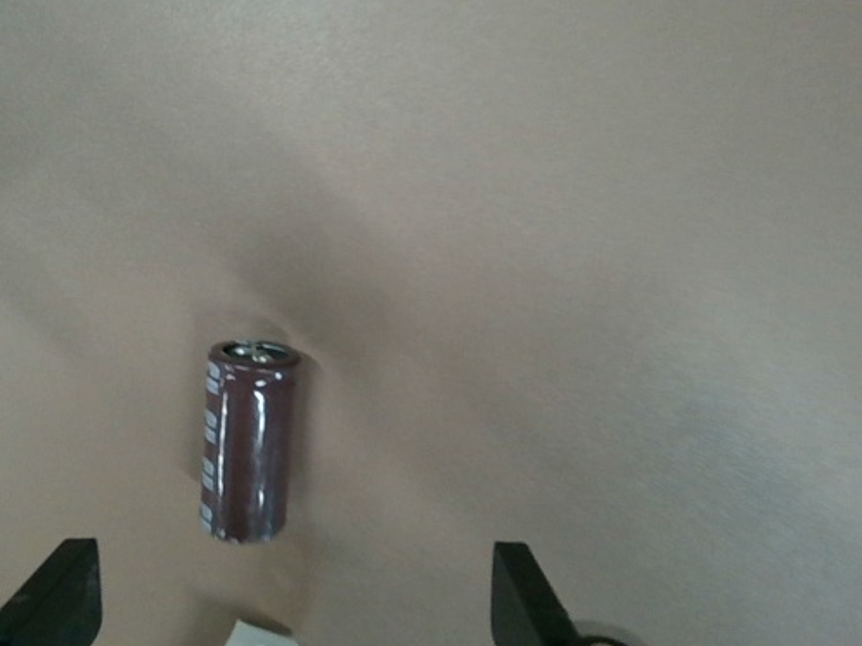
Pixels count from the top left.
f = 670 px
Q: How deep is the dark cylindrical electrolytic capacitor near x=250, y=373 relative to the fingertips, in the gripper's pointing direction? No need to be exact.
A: Around 5cm to go.
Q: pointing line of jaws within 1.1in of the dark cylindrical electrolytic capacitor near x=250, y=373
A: No.
